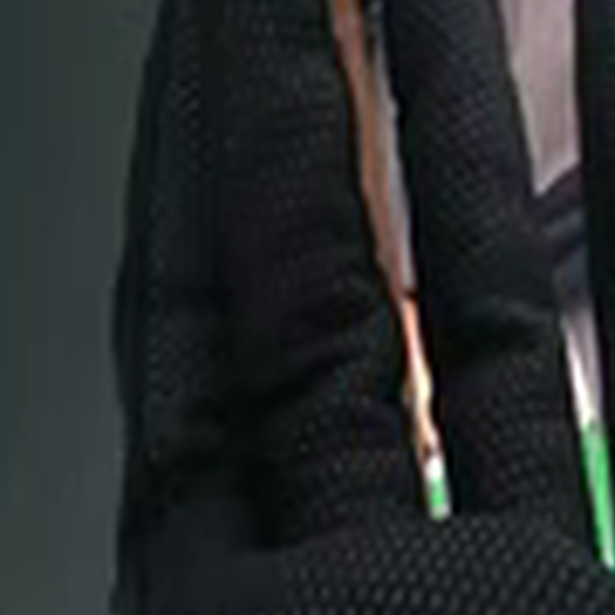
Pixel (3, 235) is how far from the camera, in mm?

223 millimetres

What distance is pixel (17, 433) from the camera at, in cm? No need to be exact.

22 centimetres

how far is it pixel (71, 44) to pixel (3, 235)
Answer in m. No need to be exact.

0.05 metres

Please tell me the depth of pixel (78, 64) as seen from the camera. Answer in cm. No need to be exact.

26 centimetres

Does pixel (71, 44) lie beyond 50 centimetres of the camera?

no

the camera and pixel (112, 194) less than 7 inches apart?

no

